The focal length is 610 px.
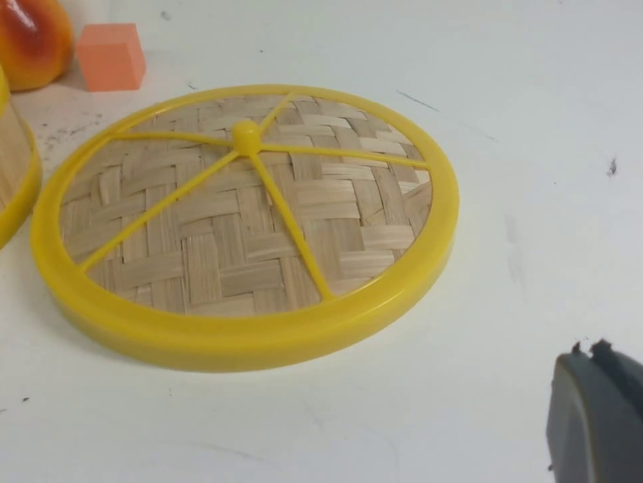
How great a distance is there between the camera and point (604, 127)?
1.253 ft

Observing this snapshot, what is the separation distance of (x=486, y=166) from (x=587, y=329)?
12.7 centimetres

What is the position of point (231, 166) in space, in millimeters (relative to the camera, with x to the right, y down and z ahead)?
(-47, -39, 319)

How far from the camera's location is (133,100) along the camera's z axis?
44.0 centimetres

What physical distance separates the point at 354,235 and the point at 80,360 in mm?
137

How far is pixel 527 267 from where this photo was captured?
0.299 metres

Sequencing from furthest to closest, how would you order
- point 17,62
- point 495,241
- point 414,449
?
point 17,62 > point 495,241 > point 414,449

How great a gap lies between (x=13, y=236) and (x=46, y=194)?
0.033 metres

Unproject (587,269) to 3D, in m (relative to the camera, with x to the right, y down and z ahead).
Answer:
(0.131, 0.014, 0.296)

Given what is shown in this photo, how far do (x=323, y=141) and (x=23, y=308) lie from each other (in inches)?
6.86

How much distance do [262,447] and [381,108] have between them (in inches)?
8.60

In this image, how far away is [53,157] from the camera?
39.1 cm

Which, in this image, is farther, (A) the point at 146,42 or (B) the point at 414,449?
(A) the point at 146,42

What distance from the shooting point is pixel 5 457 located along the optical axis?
0.245m

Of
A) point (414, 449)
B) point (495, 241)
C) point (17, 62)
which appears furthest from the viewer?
point (17, 62)

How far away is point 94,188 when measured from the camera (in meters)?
0.324

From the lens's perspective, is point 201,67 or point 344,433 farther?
point 201,67

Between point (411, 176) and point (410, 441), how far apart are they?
0.141 metres

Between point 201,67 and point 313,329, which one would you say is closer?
point 313,329

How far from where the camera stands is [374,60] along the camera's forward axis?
46.5 centimetres

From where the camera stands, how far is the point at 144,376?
268 millimetres

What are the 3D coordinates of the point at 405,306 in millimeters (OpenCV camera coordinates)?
(39, 30, 278)

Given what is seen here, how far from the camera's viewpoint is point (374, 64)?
0.460m
